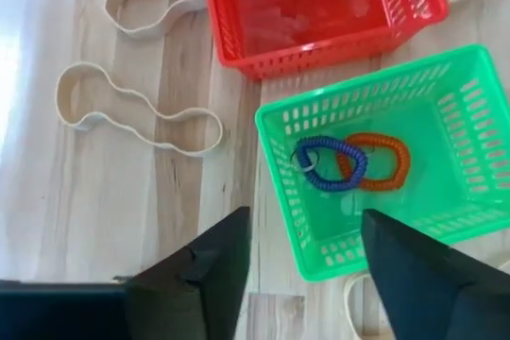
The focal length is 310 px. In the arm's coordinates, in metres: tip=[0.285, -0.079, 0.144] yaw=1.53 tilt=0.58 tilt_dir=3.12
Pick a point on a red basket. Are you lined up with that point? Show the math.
Red basket: pixel (280, 37)
Spot straight below the gripper: (297, 233)
Offset right in the picture ≈ -0.010 m
Offset up in the picture ≈ 0.163 m
Picture right, in the arm's axes = (cos(yaw), sin(yaw)) = (cos(1.53), sin(1.53)) = (0.041, 0.999)
Picture up, in the arm's axes = (-sin(yaw), cos(yaw)) = (-0.999, 0.041)
Move = offset right · picture right + offset up · picture up = -0.010 · (0.041, 0.999) + 0.163 · (-0.999, 0.041) = (-0.163, -0.003) m
Target = tip + move = (0.285, -0.079) + (-0.163, -0.003) = (0.122, -0.082) m
Length of the move = √((-0.163)² + (-0.003)²) = 0.163 m
Lined up (within 0.02 m)? 0.163 ≥ 0.02, so no
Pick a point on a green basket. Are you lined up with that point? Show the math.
Green basket: pixel (432, 102)
Spot straight below the gripper: (297, 233)
Offset right in the picture ≈ 0.109 m
Offset up in the picture ≈ 0.103 m
Picture right, in the arm's axes = (cos(yaw), sin(yaw)) = (cos(1.53), sin(1.53)) = (0.041, 0.999)
Picture up, in the arm's axes = (-sin(yaw), cos(yaw)) = (-0.999, 0.041)
Move = offset right · picture right + offset up · picture up = 0.109 · (0.041, 0.999) + 0.103 · (-0.999, 0.041) = (-0.098, 0.113) m
Target = tip + move = (0.285, -0.079) + (-0.098, 0.113) = (0.187, 0.034) m
Length of the move = √((-0.098)² + 0.113²) = 0.150 m
Lined up (within 0.02 m)? 0.150 ≥ 0.02, so no
